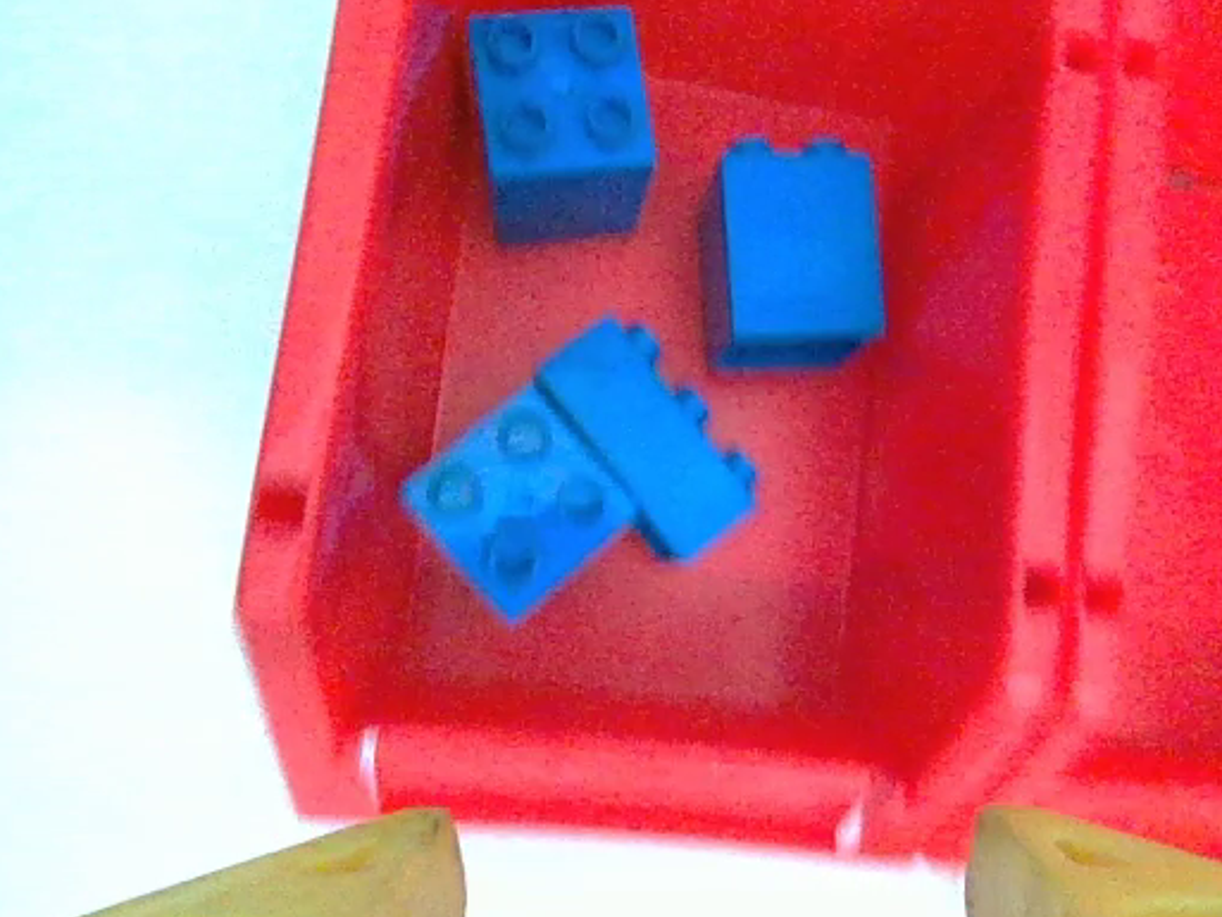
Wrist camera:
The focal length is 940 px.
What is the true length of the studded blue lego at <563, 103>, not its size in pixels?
5 centimeters
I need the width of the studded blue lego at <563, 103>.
3 centimeters
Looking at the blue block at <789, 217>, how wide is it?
4 centimeters
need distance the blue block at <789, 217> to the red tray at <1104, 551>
9 centimeters
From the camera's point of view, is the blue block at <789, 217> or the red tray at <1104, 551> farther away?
the blue block
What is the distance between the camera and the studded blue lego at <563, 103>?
18 centimeters
